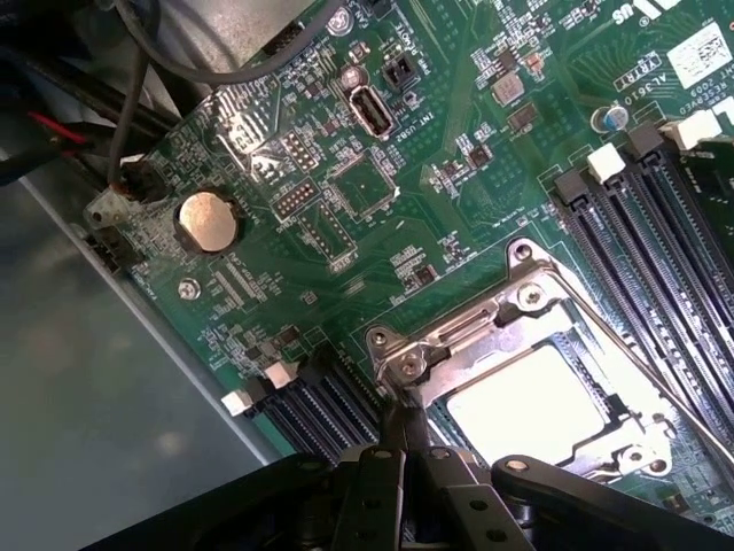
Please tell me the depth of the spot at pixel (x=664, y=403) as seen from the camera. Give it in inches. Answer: approximately 6.0 inches
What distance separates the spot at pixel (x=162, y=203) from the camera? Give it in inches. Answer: approximately 6.1 inches
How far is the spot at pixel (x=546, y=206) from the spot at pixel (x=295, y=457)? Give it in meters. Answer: approximately 0.103 meters
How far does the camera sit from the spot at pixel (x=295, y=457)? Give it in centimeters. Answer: approximately 10.2 centimeters
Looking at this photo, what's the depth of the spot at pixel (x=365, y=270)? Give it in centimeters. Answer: approximately 15.3 centimeters
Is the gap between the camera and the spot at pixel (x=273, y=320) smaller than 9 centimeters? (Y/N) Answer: N
